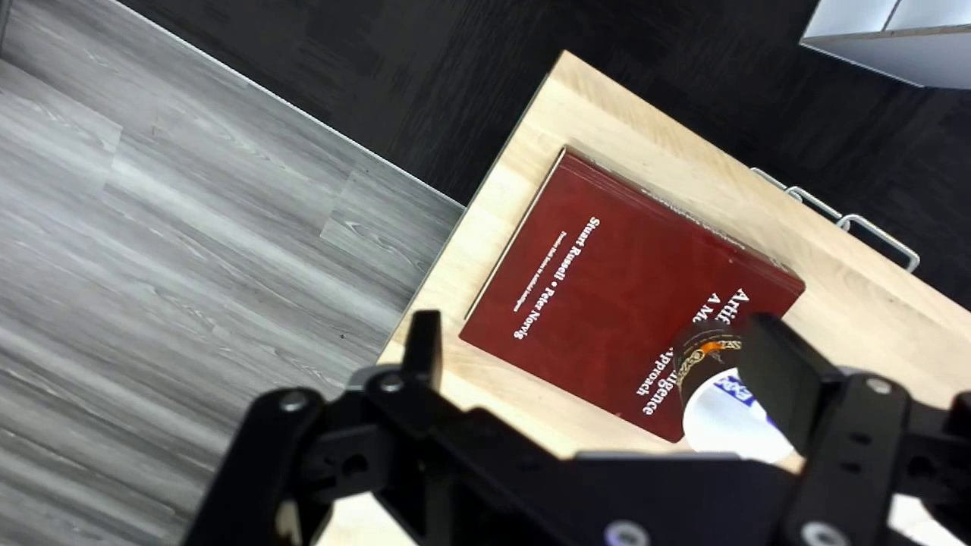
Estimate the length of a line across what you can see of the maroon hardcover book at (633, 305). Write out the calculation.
Real span ≈ 19.7 cm
Endpoints: (583, 398), (684, 213)
Span in the image = √((684 - 583)² + (398 - 213)²) = 211 px
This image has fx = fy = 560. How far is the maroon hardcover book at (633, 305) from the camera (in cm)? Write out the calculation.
Distance = focal length × real span / span in the image = 560 × 19.7 / 211 = 52.3 cm
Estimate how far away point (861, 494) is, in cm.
7.8
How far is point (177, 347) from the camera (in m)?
1.64
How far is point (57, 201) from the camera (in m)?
1.50
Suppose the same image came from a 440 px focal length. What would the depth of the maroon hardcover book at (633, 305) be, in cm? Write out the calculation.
Distance = focal length × real span / span in the image = 440 × 19.7 / 211 = 41.1 cm
